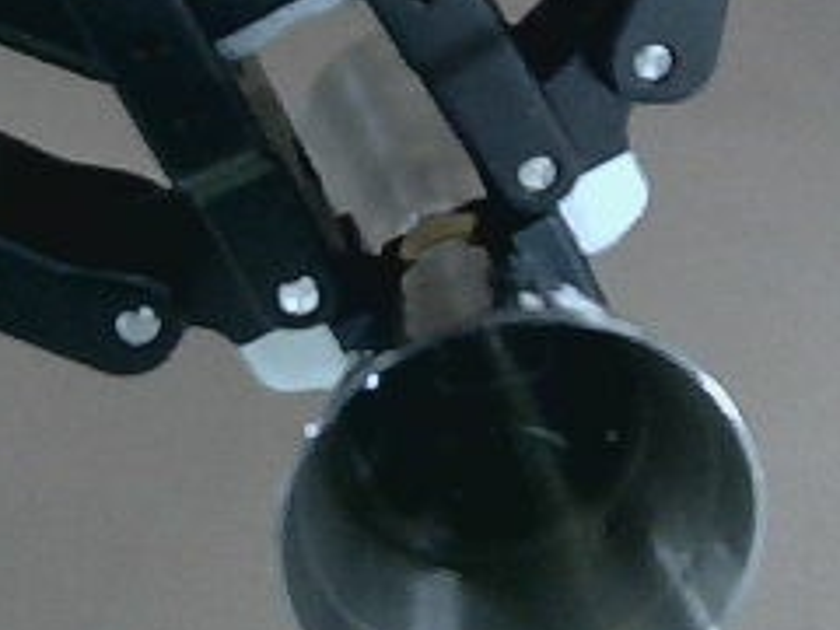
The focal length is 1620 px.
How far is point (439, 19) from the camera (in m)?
0.17
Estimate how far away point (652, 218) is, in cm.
36.7
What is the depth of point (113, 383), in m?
0.36
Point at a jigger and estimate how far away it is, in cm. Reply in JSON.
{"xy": [519, 509], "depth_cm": 17.5}
